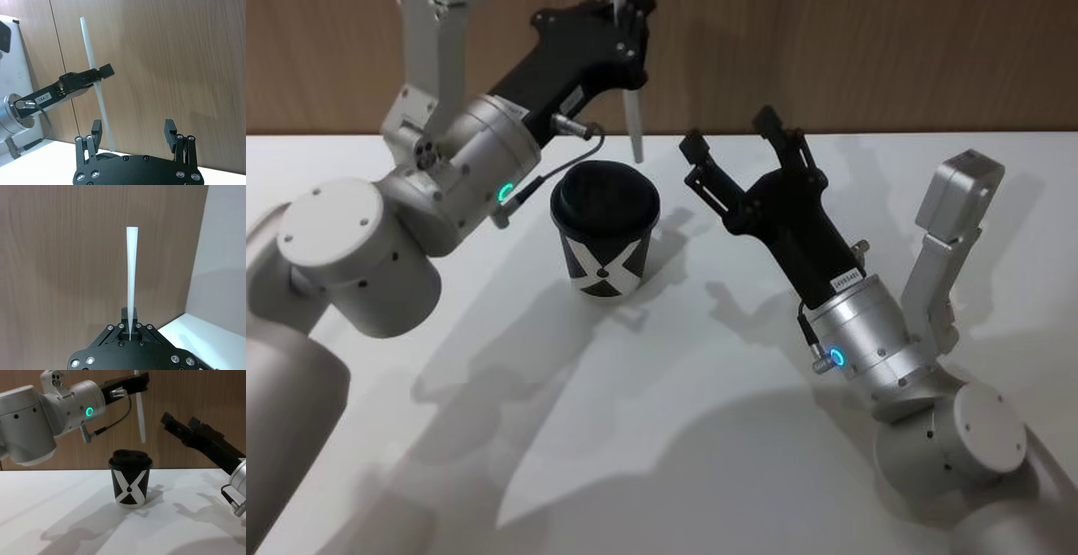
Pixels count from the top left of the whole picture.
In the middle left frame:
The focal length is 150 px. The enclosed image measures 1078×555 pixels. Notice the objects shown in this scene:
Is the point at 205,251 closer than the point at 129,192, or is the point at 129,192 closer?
the point at 129,192

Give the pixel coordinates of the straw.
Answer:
[131,326]

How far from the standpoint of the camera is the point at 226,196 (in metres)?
0.48

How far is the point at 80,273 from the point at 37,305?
8.7 cm

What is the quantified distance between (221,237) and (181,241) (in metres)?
0.16

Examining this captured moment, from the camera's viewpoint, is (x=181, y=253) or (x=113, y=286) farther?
(x=181, y=253)

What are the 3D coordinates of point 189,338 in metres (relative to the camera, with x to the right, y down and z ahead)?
(0.239, 0.213, 0.542)

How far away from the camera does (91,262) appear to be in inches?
11.35

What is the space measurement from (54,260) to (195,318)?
2.111 ft

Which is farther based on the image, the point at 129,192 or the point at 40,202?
the point at 129,192

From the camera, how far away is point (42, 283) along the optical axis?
0.24 metres

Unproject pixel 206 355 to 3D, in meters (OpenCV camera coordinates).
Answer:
(0.260, 0.237, 0.467)

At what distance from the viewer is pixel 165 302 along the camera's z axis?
1.758ft

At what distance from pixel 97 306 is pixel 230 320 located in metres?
0.52

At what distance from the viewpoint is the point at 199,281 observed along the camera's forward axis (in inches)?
23.95

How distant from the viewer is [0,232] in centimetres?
18.9

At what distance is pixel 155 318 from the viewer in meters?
0.52

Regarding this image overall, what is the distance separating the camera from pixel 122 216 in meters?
0.30
